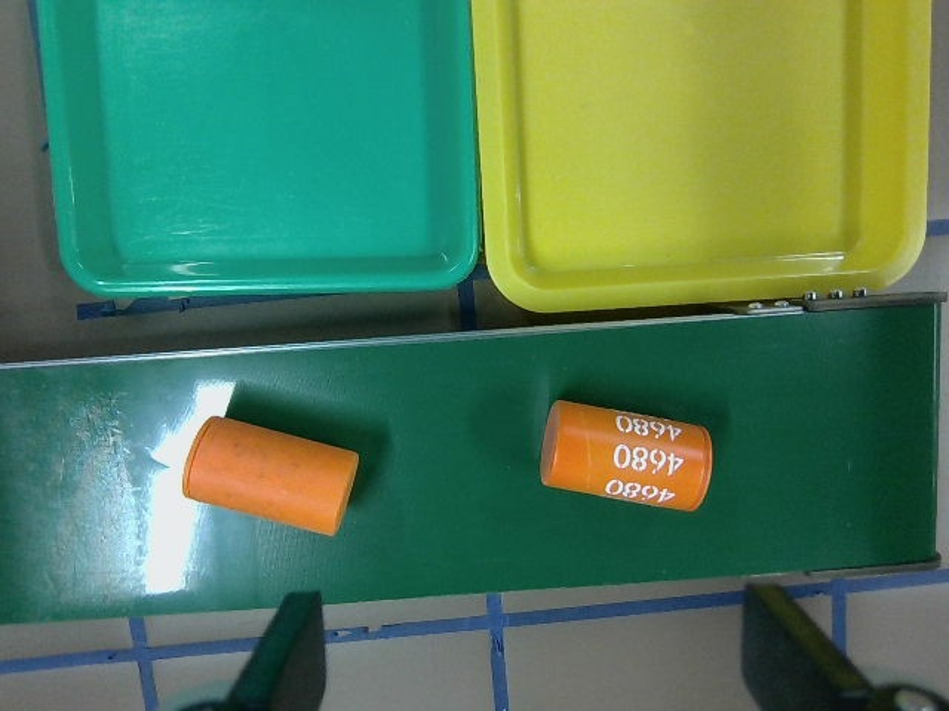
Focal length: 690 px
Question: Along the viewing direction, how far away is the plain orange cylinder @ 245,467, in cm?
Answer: approx. 37 cm

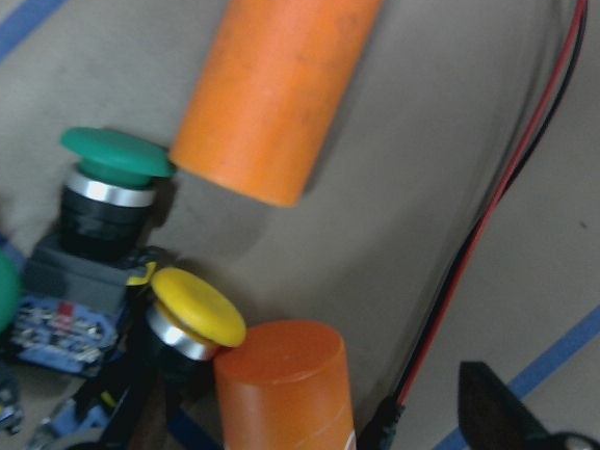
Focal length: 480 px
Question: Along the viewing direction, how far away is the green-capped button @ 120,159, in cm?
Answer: approx. 15 cm

